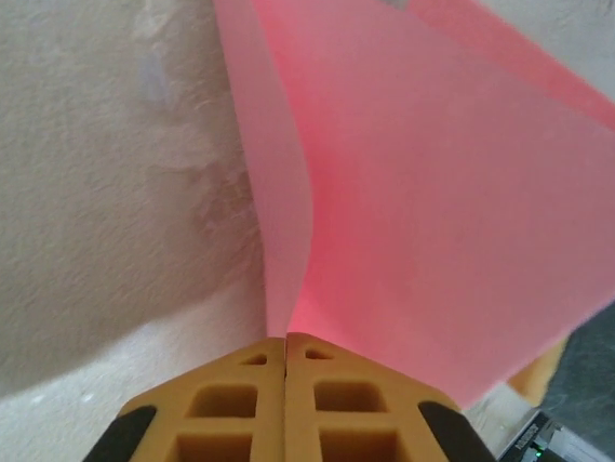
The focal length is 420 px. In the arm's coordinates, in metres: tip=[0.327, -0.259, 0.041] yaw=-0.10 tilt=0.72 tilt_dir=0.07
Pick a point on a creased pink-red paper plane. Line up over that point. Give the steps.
Creased pink-red paper plane: at (439, 172)
Going straight down, the gripper lands at: (223, 305)
Error right in the image ≈ 0.036 m
Error up in the image ≈ 0.038 m
Image right, in the arm's axes = (cos(yaw), sin(yaw)) = (cos(-0.10), sin(-0.10)) = (0.995, -0.100)
Image up, in the arm's axes = (-sin(yaw), cos(yaw)) = (0.100, 0.995)
Move = error right · image right + error up · image up = 0.036 · (0.995, -0.100) + 0.038 · (0.100, 0.995) = (0.040, 0.034) m
New position = tip + move = (0.327, -0.259) + (0.040, 0.034) = (0.367, -0.225) m
Distance to move = √(0.040² + 0.034²) = 0.052 m
Lined up already (within 0.02 m)? 0.052 ≥ 0.02, so no
